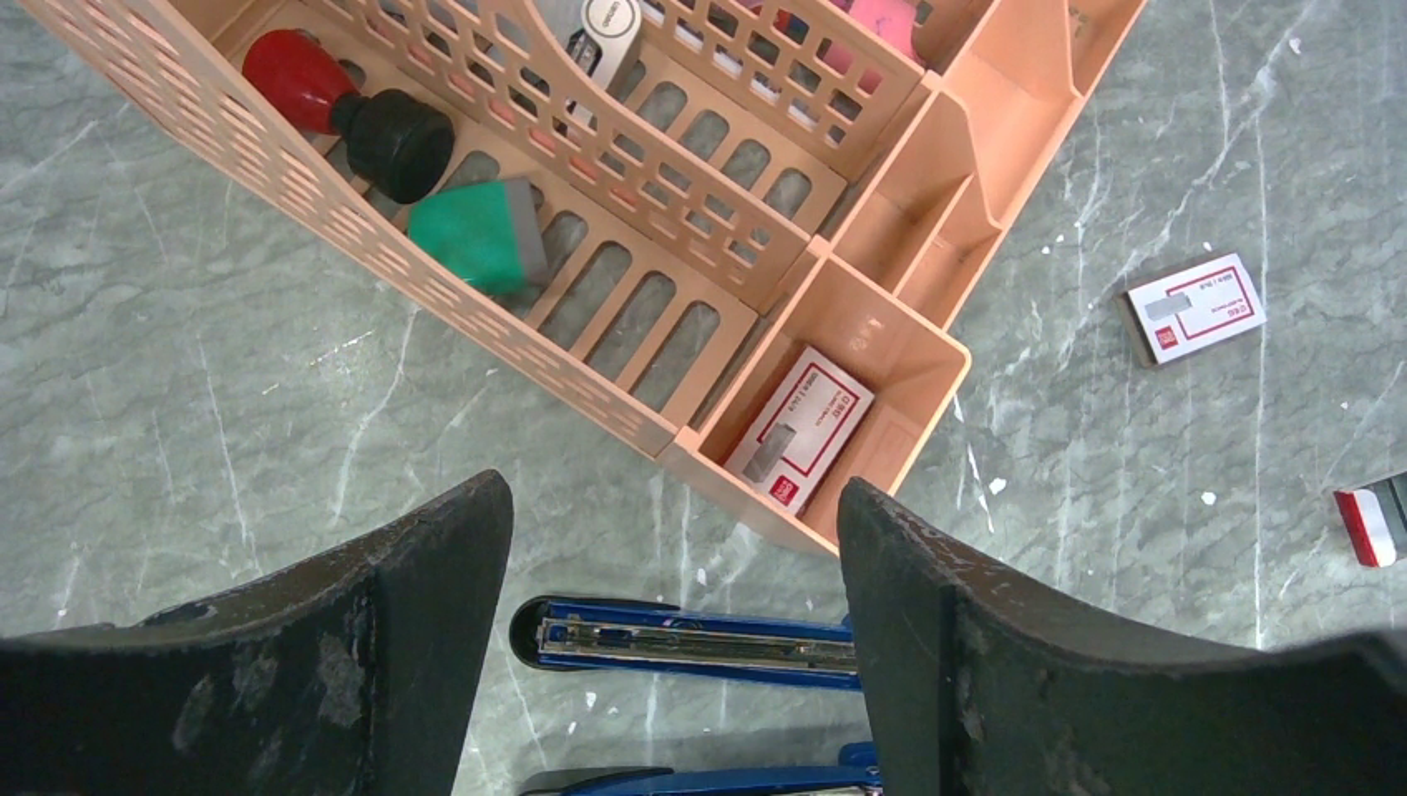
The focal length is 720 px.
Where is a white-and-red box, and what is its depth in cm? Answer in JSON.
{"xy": [803, 423], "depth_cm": 30.7}
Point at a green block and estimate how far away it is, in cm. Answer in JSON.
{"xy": [483, 232], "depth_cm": 28.9}
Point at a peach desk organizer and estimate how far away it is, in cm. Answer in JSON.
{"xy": [929, 150], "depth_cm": 28.8}
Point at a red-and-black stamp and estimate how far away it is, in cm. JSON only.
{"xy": [349, 108], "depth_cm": 27.9}
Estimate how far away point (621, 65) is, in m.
0.308
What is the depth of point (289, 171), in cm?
22.1
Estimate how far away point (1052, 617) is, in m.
0.076
